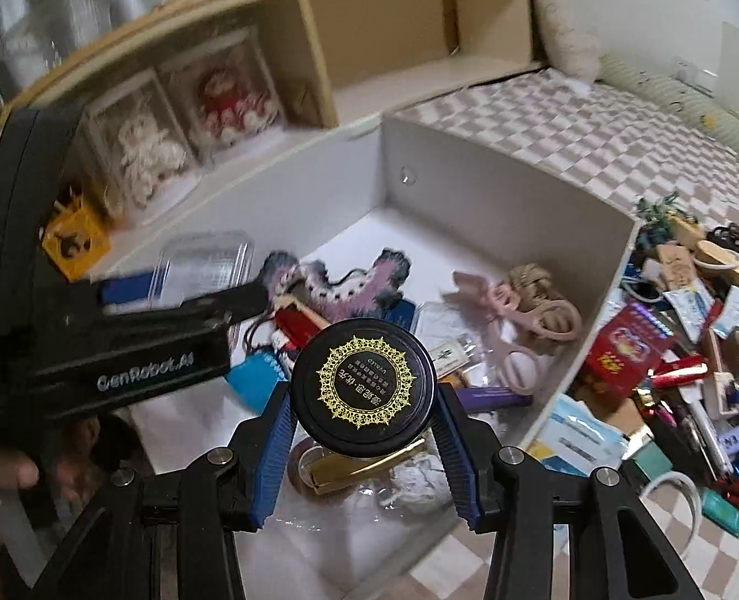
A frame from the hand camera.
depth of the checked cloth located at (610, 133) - 50.2 centimeters.
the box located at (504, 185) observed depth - 26.3 centimeters.
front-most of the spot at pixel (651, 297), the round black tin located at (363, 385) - The round black tin located at (363, 385).
